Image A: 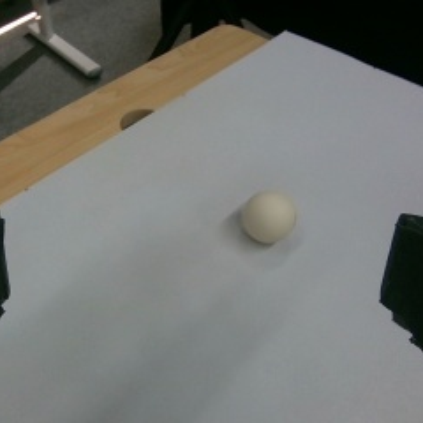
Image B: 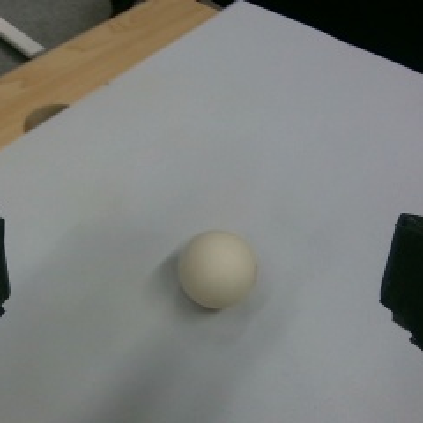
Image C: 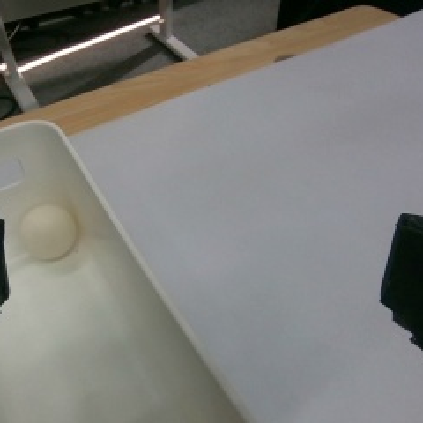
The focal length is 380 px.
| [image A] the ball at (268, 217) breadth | 4.3 cm |
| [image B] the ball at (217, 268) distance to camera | 18.3 cm |
